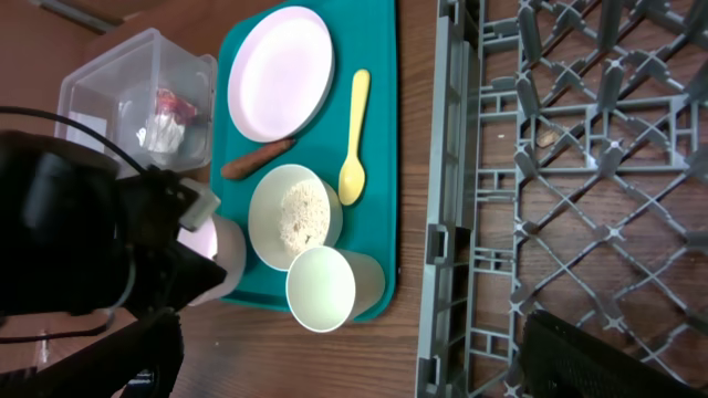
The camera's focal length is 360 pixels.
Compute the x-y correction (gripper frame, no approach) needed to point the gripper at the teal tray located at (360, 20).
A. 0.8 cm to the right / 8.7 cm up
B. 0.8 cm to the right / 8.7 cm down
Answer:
A.
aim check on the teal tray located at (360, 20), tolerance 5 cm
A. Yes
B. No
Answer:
B.
